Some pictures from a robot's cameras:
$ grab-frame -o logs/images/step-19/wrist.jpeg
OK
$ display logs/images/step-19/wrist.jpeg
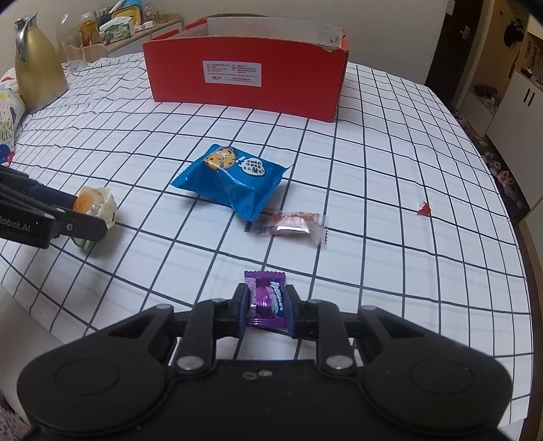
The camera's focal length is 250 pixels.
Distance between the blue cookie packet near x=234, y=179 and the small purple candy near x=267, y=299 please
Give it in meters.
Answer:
0.094 metres
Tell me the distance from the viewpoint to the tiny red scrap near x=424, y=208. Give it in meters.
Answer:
0.216 metres
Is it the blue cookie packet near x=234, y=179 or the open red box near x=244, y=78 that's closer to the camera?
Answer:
the blue cookie packet
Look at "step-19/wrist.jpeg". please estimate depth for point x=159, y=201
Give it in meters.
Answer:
0.216 metres
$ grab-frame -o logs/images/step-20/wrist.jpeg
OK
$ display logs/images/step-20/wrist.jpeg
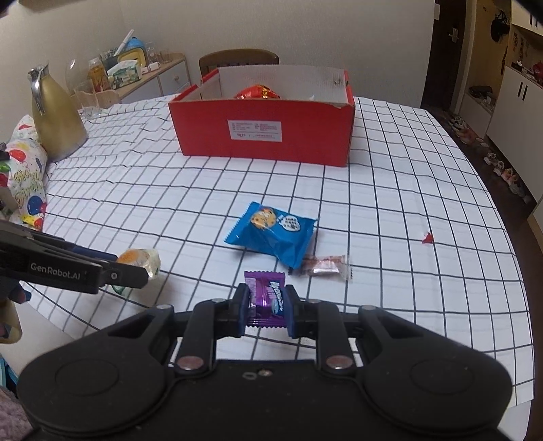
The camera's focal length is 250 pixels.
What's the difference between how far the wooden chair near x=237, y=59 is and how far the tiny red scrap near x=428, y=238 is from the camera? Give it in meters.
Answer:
0.757 metres
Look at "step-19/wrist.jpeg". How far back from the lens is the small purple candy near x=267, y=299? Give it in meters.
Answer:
0.133 metres
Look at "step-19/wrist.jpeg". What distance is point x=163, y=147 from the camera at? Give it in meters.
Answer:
0.263 metres
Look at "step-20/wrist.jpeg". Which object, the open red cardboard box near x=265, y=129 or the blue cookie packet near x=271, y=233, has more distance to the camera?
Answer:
the open red cardboard box
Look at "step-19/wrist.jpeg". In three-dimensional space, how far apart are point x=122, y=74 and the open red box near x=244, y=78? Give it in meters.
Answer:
0.390 metres
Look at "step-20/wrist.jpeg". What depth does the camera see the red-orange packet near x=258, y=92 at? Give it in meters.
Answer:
0.423 metres
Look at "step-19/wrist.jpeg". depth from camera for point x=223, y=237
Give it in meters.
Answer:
0.196 metres
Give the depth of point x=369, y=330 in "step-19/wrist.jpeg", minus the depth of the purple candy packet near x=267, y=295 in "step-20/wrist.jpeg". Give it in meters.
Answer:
-0.058 metres
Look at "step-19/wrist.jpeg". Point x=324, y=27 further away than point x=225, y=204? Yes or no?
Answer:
yes
